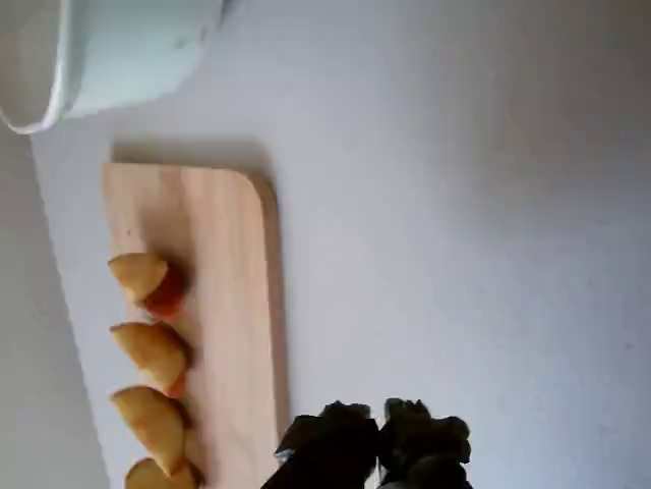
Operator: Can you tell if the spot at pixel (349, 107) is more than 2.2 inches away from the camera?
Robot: yes
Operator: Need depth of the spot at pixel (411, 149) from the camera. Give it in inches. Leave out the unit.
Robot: 4.7
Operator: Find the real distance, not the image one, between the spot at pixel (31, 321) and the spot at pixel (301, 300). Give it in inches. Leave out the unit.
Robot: 13.6
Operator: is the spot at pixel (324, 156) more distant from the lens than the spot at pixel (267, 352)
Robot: no
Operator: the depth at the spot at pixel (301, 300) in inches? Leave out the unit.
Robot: 6.7
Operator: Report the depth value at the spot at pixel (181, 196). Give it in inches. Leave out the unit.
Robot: 7.7
